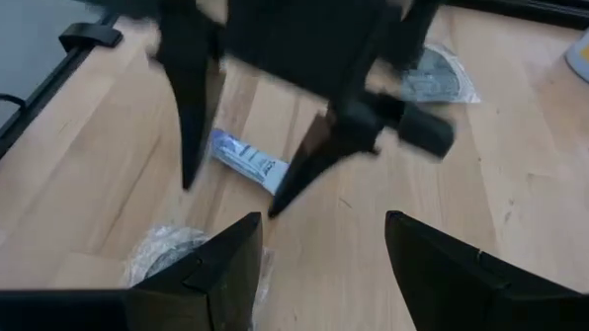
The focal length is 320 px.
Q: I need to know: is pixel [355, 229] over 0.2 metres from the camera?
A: yes
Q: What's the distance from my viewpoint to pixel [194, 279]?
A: around 0.060 metres
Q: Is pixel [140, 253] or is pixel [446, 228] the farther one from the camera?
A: pixel [446, 228]
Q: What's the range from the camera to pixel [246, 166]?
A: around 0.262 metres
